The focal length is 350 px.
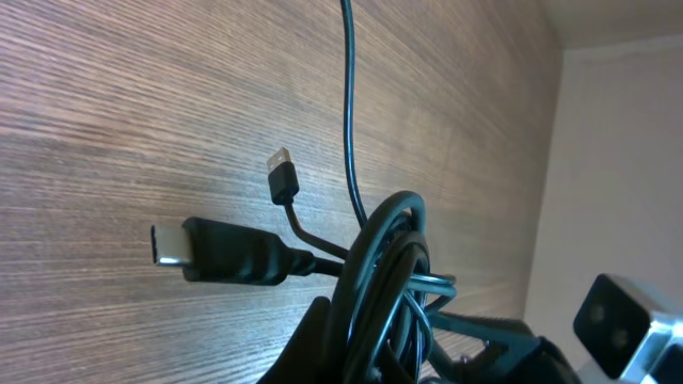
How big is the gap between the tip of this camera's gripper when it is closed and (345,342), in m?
0.022

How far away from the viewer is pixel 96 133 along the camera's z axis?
166 mm

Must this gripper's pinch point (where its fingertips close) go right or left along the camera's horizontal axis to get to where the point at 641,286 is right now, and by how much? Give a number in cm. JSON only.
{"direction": "right", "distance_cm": 15.8}

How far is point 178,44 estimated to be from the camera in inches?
7.38

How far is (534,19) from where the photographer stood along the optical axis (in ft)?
1.937

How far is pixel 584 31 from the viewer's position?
2.215ft

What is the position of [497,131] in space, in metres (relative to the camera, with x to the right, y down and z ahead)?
(0.238, -0.094, 0.528)

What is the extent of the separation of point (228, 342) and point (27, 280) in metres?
0.118

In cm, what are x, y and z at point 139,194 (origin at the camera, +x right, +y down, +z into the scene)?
(-10.7, 0.1, 18.2)

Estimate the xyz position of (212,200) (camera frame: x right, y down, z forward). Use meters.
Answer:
(-0.079, 0.004, 0.212)

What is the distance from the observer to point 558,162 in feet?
2.461

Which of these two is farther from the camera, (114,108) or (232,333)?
(232,333)

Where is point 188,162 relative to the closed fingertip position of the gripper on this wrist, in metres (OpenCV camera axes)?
(-0.088, -0.051, 0.103)

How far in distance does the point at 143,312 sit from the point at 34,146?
9.8 centimetres

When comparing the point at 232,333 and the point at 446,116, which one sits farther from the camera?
the point at 446,116

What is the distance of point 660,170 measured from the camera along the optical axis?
2.086 feet

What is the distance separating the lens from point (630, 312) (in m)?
0.167

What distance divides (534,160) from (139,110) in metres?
0.702

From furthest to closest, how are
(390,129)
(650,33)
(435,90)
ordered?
1. (650,33)
2. (435,90)
3. (390,129)

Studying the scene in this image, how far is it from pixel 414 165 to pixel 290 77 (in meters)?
0.178

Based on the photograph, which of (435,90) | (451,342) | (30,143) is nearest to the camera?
(30,143)

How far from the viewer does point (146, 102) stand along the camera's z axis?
0.180 metres

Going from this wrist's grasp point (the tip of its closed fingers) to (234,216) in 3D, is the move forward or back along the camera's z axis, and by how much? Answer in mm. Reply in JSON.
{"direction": "forward", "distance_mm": 128}

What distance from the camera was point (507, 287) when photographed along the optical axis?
0.651 metres

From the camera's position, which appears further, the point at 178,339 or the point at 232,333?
the point at 232,333

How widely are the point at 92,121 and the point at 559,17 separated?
0.778m
